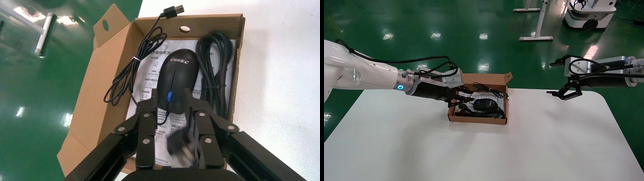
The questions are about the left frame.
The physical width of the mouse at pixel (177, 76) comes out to 6.0 centimetres.
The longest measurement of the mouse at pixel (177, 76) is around 10.8 centimetres.
